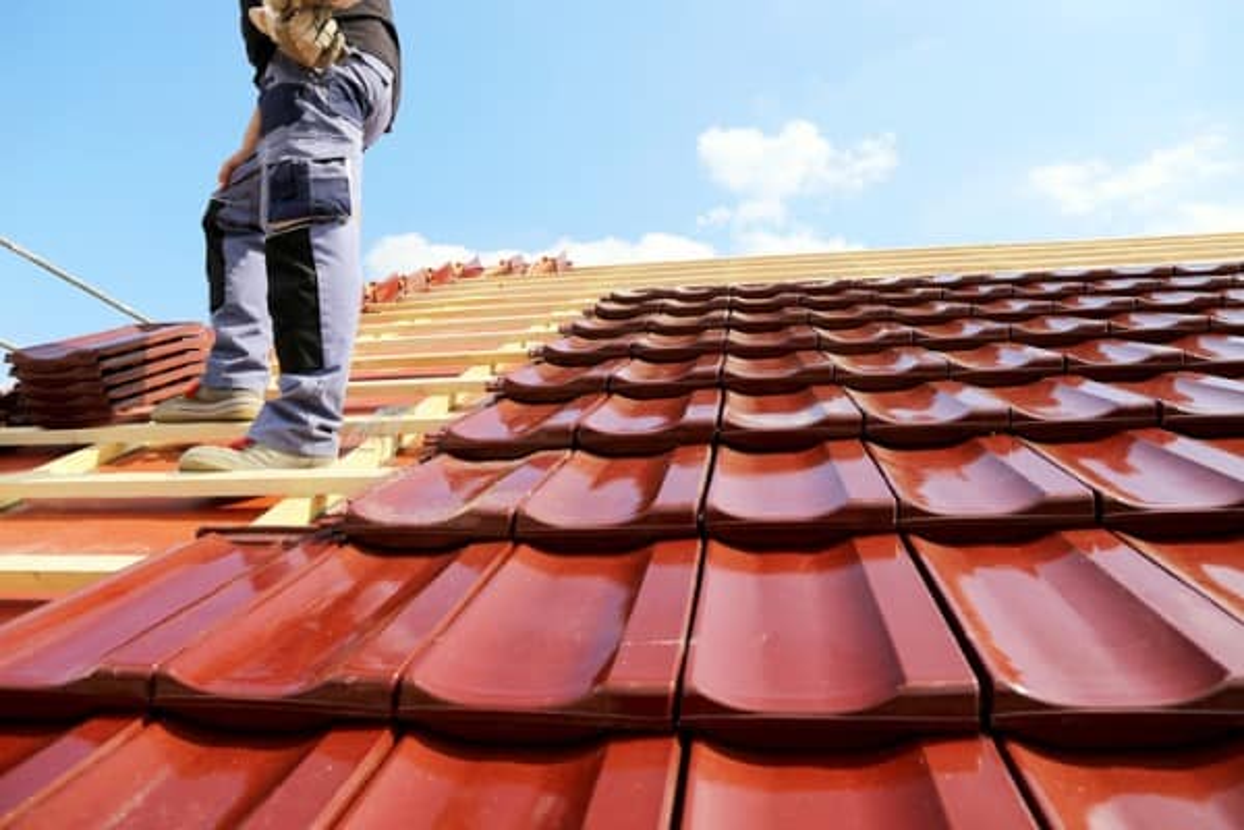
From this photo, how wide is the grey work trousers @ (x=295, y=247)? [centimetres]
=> 32.9
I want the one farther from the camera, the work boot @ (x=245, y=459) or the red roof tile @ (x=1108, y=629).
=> work boot
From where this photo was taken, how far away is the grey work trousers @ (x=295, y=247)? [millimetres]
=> 1840
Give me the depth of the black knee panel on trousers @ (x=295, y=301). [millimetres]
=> 1839
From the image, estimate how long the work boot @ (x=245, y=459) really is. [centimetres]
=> 30.5
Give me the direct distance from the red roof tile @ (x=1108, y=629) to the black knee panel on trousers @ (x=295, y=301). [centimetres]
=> 152.0
